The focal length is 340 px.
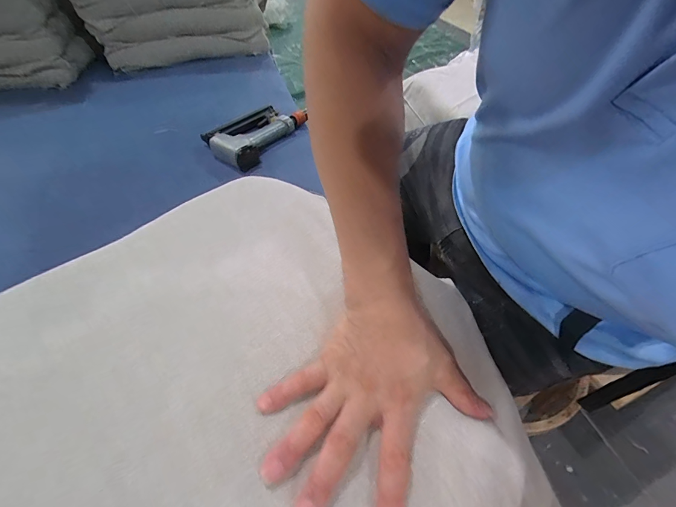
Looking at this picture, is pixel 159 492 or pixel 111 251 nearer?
pixel 159 492

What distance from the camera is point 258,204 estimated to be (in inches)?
18.34

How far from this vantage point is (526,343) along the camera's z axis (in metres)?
0.397

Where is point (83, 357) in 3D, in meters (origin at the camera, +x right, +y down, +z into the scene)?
(-0.230, 0.094, 0.310)

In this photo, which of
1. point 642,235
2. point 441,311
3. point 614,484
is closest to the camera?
point 642,235

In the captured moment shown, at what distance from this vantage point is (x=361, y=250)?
0.302m

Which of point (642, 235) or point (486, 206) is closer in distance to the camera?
point (642, 235)

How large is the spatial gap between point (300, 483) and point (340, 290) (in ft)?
0.589

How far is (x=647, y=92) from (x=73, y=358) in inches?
17.40

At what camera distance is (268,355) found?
325 mm

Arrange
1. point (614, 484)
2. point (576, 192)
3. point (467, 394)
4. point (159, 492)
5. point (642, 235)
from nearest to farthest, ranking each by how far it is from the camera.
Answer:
1. point (642, 235)
2. point (576, 192)
3. point (159, 492)
4. point (467, 394)
5. point (614, 484)

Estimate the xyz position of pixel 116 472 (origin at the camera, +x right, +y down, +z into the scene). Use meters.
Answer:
(-0.163, 0.162, 0.252)

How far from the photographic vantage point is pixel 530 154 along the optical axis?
238 mm

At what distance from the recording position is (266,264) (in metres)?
0.396

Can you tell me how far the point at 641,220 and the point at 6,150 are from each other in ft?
3.400

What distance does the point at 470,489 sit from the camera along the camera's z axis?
261 millimetres

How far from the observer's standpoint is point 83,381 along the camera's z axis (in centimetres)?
29.6

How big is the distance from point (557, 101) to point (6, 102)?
1122 millimetres

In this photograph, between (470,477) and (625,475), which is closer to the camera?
(470,477)

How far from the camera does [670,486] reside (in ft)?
3.103

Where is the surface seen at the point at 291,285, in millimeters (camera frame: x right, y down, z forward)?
(-52, 35, 379)

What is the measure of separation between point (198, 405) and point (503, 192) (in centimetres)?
31.2

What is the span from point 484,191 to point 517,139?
0.283 feet
